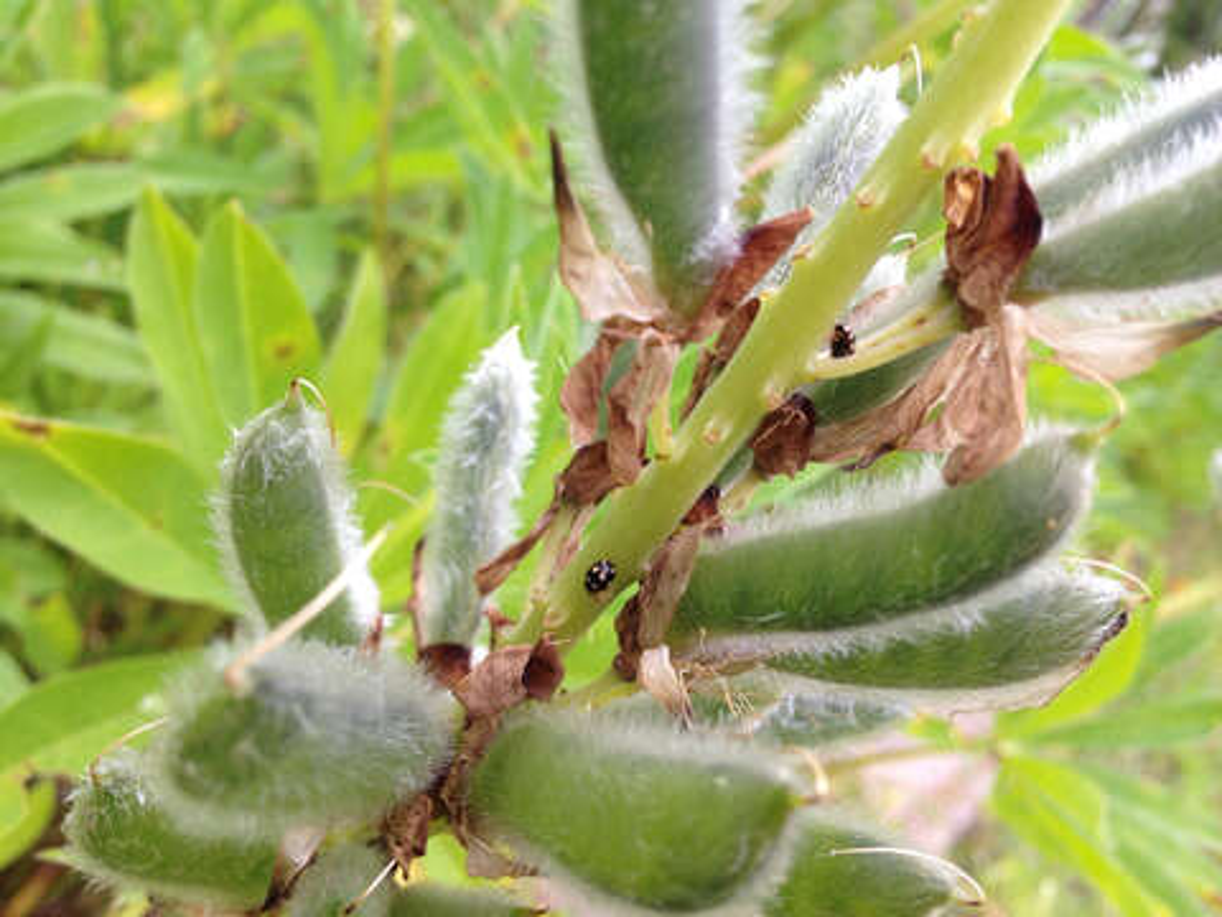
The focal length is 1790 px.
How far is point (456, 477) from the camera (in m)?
0.166
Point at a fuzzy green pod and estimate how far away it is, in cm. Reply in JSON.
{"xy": [887, 546], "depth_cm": 13.7}
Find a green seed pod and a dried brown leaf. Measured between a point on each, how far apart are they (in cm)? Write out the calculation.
Green seed pod: pixel (945, 645), depth ≈ 14.0 cm
Dried brown leaf: pixel (591, 263), depth ≈ 14.4 cm
Difference in the image plane ≈ 4.1 cm
Depth difference = 14.4 − 14.0 = 0.4 cm
Straight-line distance = √(difference in the image plane² + depth difference²) = √(4.1² + 0.4²) = 4.1 cm
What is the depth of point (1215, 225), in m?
0.126
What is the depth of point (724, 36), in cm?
13.8
